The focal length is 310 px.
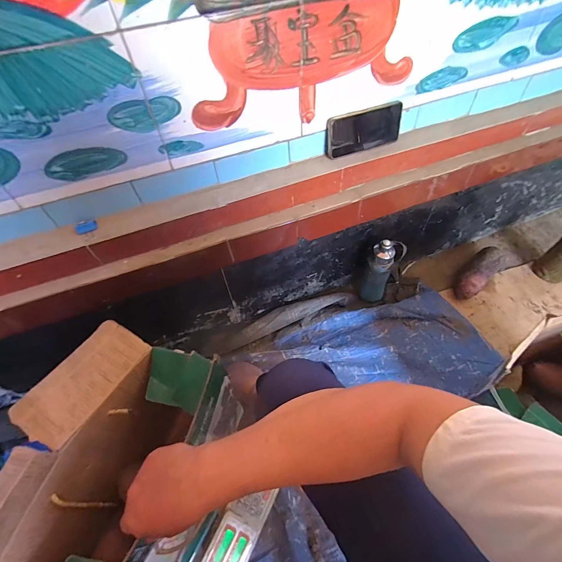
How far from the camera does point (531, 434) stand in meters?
0.212

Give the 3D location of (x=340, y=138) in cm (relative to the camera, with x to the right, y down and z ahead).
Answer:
(11.3, -26.9, 58.5)

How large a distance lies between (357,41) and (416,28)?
10.7 centimetres

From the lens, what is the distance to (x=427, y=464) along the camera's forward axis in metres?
0.248

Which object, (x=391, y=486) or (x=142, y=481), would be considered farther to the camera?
(x=391, y=486)

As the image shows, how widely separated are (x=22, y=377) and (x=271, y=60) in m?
0.915

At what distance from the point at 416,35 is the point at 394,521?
0.708m

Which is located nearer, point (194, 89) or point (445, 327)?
point (194, 89)

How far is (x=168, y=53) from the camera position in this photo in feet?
1.362

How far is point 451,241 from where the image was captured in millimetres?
1022

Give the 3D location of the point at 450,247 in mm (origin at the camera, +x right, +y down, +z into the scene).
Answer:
(566, -112, 1036)

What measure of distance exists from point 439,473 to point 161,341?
2.582ft

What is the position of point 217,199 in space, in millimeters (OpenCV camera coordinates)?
(-118, -152, 581)

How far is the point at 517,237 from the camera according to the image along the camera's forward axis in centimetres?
103.4

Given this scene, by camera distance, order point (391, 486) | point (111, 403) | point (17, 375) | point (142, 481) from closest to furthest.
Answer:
point (142, 481) < point (391, 486) < point (111, 403) < point (17, 375)

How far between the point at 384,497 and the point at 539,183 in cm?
99.6

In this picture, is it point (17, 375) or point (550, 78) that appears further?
point (17, 375)

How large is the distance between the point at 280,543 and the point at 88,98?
0.854m

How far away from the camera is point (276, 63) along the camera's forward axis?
1.543 feet

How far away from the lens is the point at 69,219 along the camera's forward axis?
539mm

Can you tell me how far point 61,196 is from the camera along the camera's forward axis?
0.510 m

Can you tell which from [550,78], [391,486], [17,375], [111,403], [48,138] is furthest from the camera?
[17,375]

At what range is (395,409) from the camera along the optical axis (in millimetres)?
288
